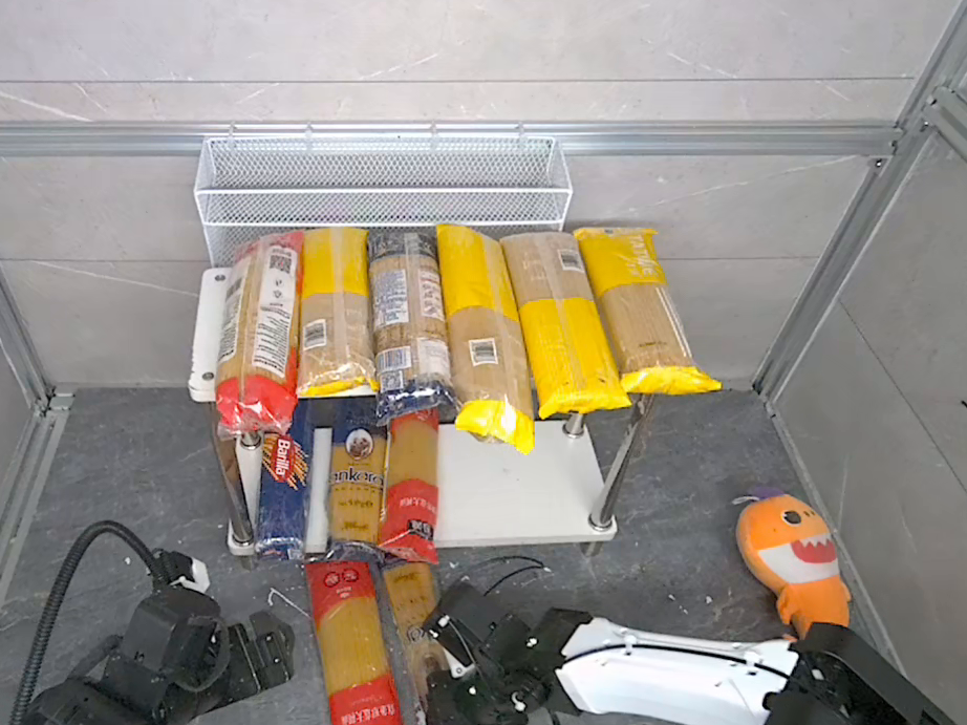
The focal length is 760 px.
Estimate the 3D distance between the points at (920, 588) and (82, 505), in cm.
111.3
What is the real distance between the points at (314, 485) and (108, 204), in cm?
46.9
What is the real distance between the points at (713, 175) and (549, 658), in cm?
71.0
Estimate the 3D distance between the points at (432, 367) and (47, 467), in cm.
69.8
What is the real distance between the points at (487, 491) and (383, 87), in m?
0.513
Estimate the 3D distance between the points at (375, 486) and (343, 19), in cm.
54.3
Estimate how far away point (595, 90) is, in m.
0.910
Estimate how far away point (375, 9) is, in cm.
83.8
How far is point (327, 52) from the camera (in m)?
0.865
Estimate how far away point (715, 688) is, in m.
0.513
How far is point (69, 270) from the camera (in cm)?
110.0
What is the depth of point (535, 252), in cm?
85.1
